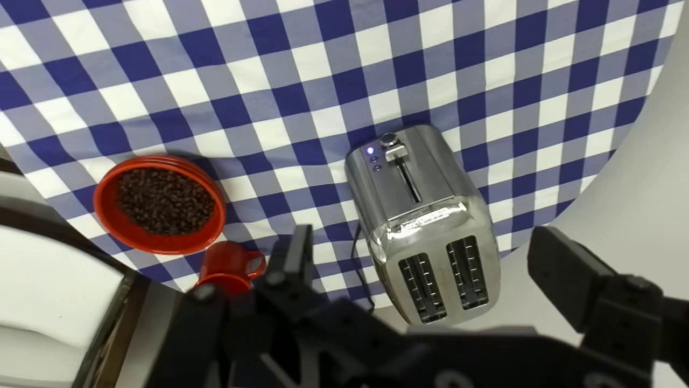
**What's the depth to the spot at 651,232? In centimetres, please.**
approximately 80.0 centimetres

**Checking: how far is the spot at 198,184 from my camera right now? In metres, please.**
approximately 0.537 metres

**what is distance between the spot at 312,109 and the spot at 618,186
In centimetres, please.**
approximately 58.3 centimetres

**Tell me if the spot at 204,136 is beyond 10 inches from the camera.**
yes

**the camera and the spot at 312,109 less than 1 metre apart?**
yes

